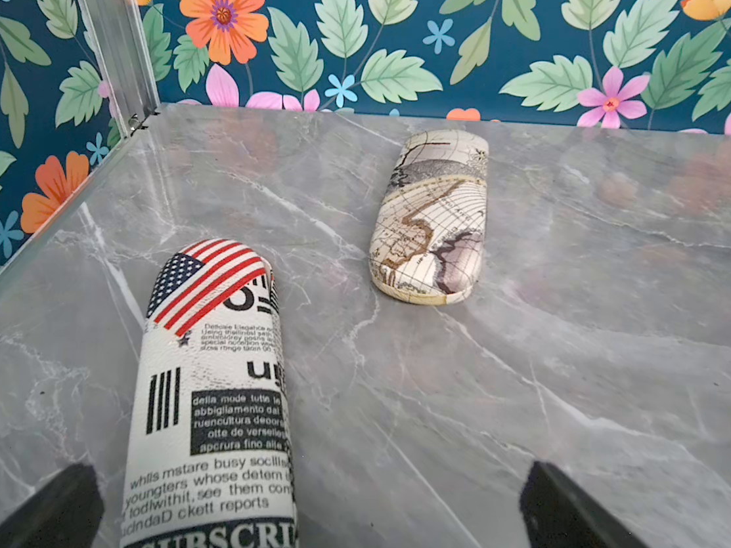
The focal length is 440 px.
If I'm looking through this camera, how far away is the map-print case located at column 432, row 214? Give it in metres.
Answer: 0.242m
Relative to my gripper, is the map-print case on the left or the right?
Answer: right
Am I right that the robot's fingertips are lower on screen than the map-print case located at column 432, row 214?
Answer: yes
